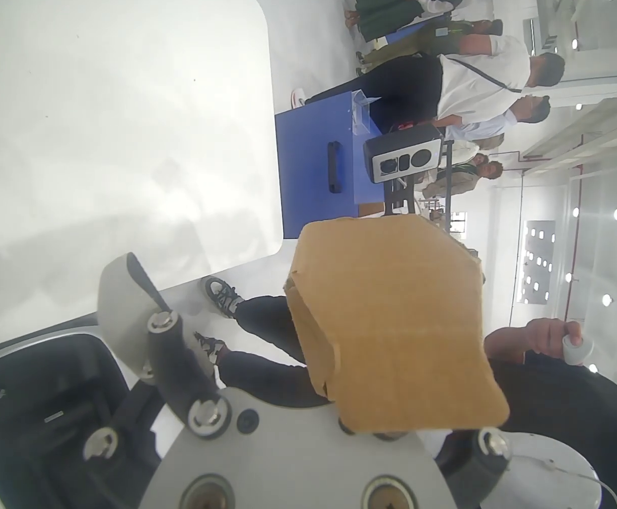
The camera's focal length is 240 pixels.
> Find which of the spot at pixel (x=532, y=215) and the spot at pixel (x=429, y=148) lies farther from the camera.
spot at pixel (x=532, y=215)
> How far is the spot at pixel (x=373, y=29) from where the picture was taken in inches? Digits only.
106.9
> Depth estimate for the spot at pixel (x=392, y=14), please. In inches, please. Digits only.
98.9
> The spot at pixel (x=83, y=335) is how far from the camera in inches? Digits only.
22.3
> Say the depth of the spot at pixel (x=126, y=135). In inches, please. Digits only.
12.2
